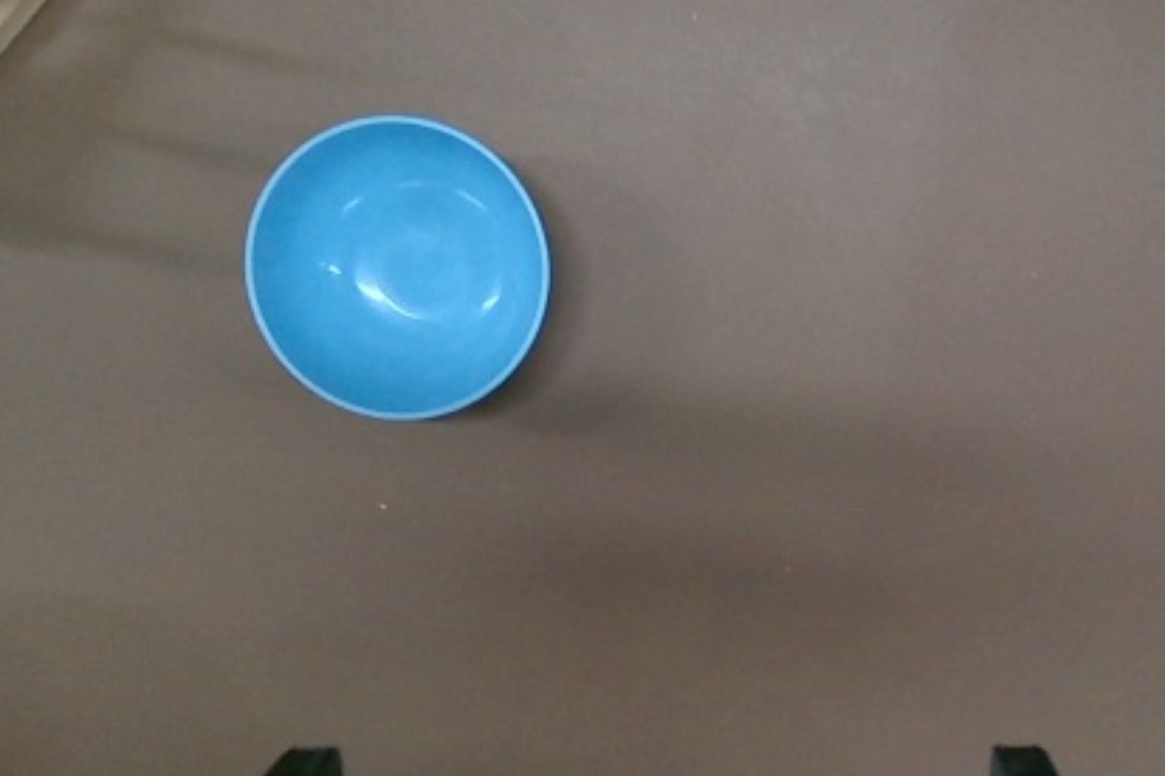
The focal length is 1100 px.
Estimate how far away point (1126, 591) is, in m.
0.56
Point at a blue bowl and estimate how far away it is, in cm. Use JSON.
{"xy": [396, 238], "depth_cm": 52.2}
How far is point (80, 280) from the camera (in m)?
0.54
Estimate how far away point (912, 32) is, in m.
0.53
